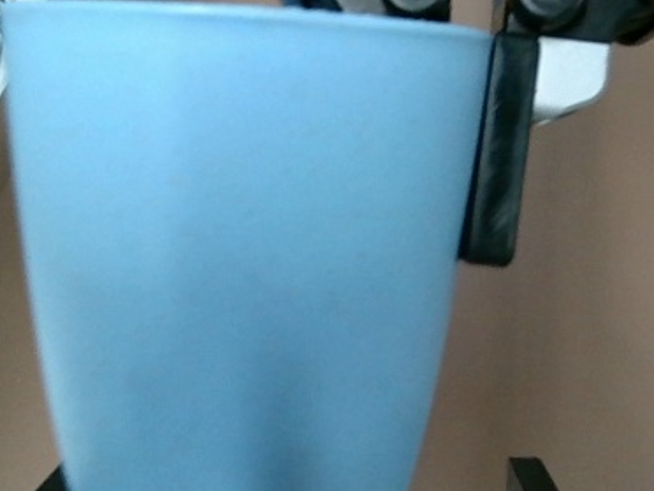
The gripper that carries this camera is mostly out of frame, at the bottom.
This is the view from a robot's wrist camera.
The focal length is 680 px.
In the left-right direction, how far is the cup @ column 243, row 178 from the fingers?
Just about 0.4 cm left.
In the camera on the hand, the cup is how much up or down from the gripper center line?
Roughly 7.3 cm up.
